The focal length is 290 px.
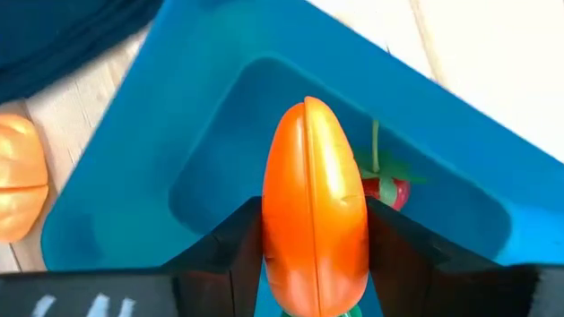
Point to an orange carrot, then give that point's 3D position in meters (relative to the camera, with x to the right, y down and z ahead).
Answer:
[315,209], at (0.009, 0.014, 0.080)

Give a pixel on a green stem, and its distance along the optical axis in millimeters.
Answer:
(386, 188), 135 millimeters

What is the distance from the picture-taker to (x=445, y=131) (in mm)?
113

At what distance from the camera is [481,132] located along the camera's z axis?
3.68 inches

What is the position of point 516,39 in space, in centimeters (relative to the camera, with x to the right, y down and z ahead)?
(11.4, -5.8, 13.9)

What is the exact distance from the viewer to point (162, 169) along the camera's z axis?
14.5 cm

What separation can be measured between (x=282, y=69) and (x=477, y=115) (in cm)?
9.6

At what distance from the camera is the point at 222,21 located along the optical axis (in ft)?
0.376

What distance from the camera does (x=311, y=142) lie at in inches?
3.28

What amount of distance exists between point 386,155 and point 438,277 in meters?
0.097

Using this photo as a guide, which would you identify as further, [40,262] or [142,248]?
[40,262]

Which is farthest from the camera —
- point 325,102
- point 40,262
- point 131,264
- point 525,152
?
point 40,262

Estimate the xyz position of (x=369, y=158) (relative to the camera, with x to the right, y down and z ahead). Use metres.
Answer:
(0.044, 0.000, 0.146)

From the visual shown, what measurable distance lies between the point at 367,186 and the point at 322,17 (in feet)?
0.258

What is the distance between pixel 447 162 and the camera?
146 mm

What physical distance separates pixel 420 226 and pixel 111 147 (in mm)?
105

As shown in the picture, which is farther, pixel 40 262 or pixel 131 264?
pixel 40 262

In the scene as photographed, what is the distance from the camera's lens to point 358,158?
14.7cm

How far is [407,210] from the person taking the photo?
15.4 centimetres
